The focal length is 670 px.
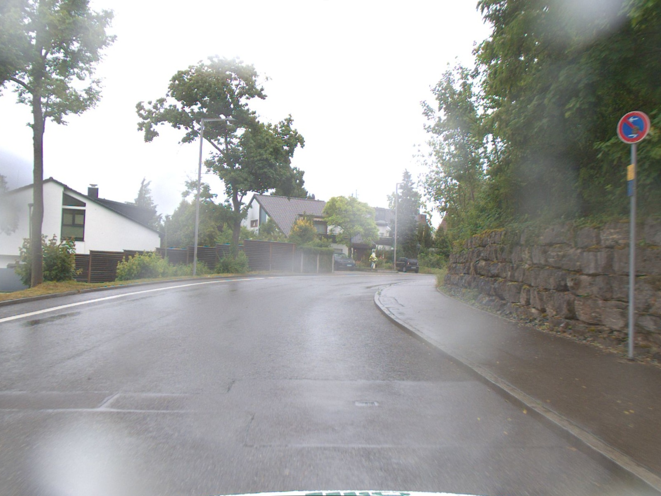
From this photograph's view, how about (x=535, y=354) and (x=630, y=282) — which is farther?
(x=630, y=282)

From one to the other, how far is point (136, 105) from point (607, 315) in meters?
36.8

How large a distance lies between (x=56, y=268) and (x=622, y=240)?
18314mm

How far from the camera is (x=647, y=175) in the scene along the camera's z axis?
960cm

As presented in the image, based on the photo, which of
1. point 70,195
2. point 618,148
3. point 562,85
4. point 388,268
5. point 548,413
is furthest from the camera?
point 388,268

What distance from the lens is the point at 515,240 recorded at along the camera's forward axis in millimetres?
16437

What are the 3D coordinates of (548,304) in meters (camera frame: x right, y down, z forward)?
(4.33, 1.05, 13.29)

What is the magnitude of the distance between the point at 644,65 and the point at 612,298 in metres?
3.61

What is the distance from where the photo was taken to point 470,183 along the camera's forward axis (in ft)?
89.2

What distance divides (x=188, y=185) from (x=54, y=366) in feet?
108

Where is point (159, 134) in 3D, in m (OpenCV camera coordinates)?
(-10.52, -6.66, 40.85)

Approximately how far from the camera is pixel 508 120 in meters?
13.6

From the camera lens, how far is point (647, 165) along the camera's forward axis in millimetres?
9652

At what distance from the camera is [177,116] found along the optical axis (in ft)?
133

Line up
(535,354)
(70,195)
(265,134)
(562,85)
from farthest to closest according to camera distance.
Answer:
(70,195)
(265,134)
(562,85)
(535,354)

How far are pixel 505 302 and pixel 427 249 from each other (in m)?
63.4

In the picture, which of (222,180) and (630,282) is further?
(222,180)

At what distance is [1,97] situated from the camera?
22027 mm

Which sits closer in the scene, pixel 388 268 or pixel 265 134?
pixel 265 134

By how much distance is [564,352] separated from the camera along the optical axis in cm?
961

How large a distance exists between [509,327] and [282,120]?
31.2m

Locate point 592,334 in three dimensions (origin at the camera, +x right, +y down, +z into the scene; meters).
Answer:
(4.24, 1.33, 10.85)

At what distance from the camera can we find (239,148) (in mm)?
40355
